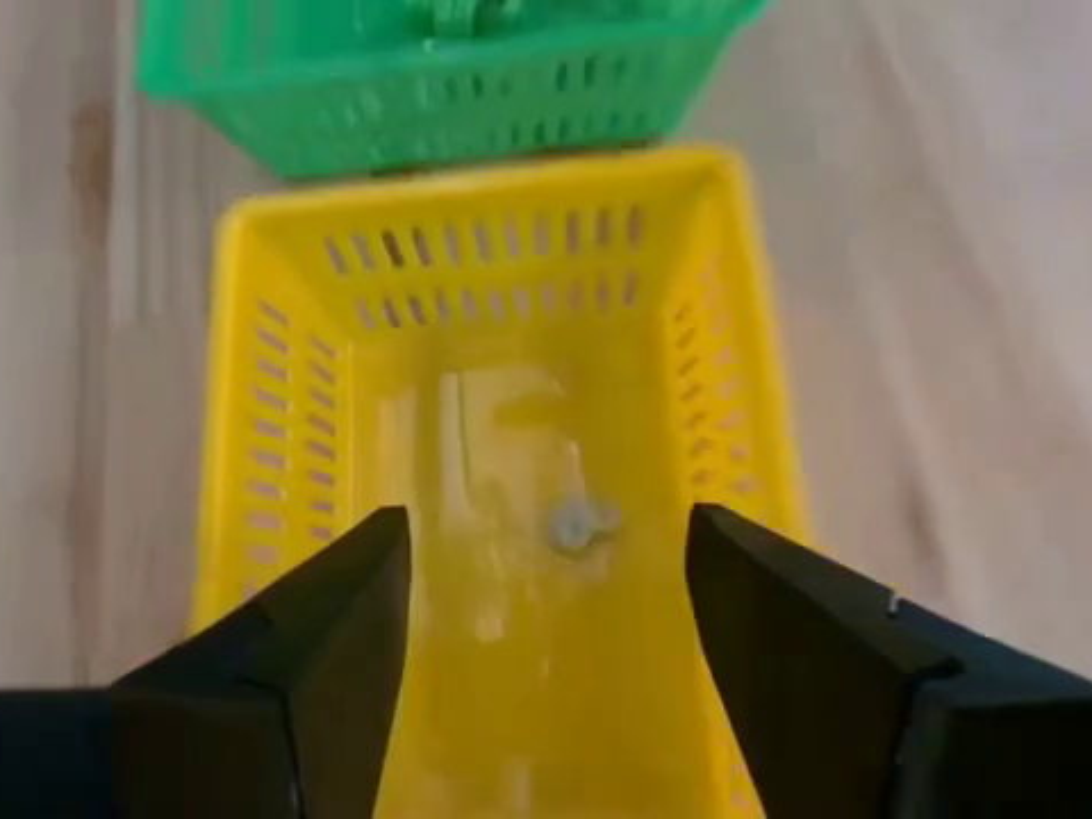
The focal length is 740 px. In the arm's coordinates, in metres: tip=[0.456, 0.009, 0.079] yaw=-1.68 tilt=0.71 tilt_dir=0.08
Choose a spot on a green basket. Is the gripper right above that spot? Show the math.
Green basket: pixel (433, 94)
Spot straight below the gripper: (582, 587)
Error right in the image ~ -0.031 m
Error up in the image ~ 0.114 m
Image right, in the arm's axes = (cos(yaw), sin(yaw)) = (cos(-1.68), sin(-1.68)) = (-0.109, -0.994)
Image up, in the arm's axes = (-sin(yaw), cos(yaw)) = (0.994, -0.109)
Move = error right * image right + error up * image up = -0.031 * (-0.109, -0.994) + 0.114 * (0.994, -0.109) = (0.117, 0.018) m
Target = tip + move = (0.456, 0.009) + (0.117, 0.018) = (0.573, 0.027) m
Length of the move = sqrt(0.117**2 + 0.018**2) = 0.118 m
Lined up (within 0.02 m)? 0.118 >= 0.02, so no
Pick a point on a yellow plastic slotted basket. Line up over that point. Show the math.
Yellow plastic slotted basket: pixel (276, 433)
Spot straight below the gripper: (582, 587)
Error right in the image ~ -0.067 m
Error up in the image ~ 0.031 m
Image right, in the arm's axes = (cos(yaw), sin(yaw)) = (cos(-1.68), sin(-1.68)) = (-0.109, -0.994)
Image up, in the arm's axes = (-sin(yaw), cos(yaw)) = (0.994, -0.109)
Move = error right * image right + error up * image up = -0.067 * (-0.109, -0.994) + 0.031 * (0.994, -0.109) = (0.038, 0.063) m
Target = tip + move = (0.456, 0.009) + (0.038, 0.063) = (0.494, 0.072) m
Length of the move = sqrt(0.038**2 + 0.063**2) = 0.074 m
Lined up already (within 0.02 m)? 0.074 >= 0.02, so no
